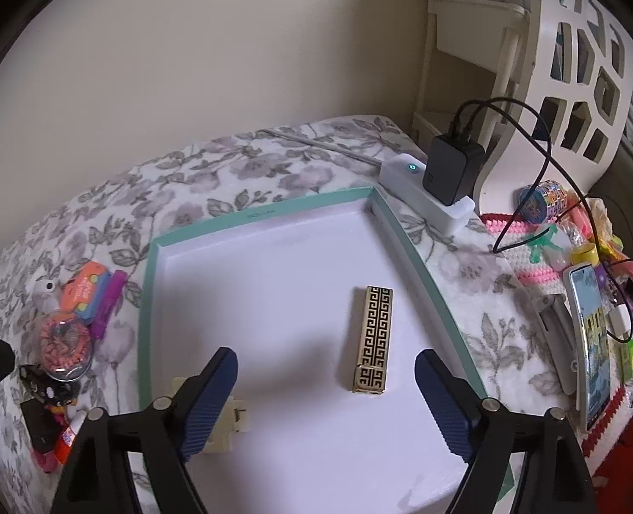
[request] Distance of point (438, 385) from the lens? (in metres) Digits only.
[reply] 0.078
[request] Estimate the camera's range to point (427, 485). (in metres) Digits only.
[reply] 0.114
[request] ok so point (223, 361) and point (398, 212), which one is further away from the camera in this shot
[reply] point (398, 212)
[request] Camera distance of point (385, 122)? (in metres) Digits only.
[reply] 0.420
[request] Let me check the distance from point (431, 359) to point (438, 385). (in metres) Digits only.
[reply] 0.014
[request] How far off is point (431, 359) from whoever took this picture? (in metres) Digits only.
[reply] 0.090
